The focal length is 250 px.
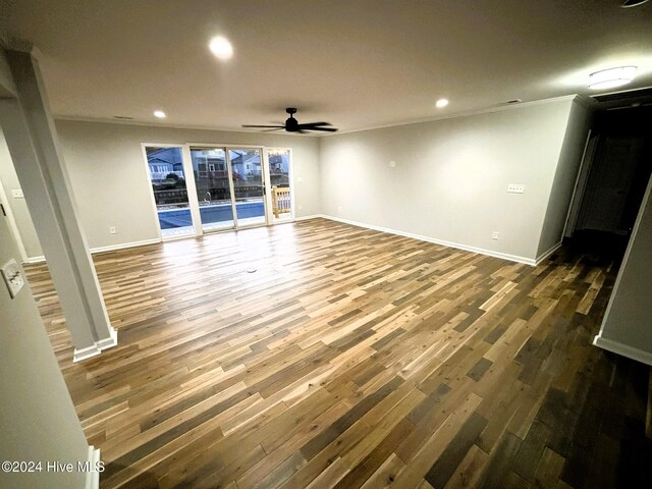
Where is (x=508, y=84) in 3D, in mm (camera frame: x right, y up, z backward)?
(2083, 1828, -2854)

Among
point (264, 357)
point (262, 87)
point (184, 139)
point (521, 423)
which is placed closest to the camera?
point (521, 423)

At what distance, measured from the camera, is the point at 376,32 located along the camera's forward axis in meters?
1.70

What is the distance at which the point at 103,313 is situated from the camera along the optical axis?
2383 mm

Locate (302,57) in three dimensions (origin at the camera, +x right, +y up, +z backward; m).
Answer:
(-0.20, 1.56, -2.09)

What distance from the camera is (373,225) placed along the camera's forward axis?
22.1 ft

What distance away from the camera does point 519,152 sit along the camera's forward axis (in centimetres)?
401

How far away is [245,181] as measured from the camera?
397 inches

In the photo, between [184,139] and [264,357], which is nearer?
[264,357]

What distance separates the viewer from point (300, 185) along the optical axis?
7.61m

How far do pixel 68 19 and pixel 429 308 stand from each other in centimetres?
379

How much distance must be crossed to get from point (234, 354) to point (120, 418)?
84 cm

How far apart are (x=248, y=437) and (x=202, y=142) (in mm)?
6098

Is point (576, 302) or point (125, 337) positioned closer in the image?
point (125, 337)

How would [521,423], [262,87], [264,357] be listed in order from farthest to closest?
[262,87], [264,357], [521,423]

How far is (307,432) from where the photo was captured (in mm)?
1616

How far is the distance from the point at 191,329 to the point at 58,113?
4521 mm

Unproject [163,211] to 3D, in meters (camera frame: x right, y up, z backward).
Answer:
(-5.81, 1.18, -8.96)

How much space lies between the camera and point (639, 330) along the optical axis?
7.10 feet

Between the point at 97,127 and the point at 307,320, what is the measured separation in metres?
5.49

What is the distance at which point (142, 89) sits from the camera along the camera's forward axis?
287 centimetres

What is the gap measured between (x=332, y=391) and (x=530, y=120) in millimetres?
4712
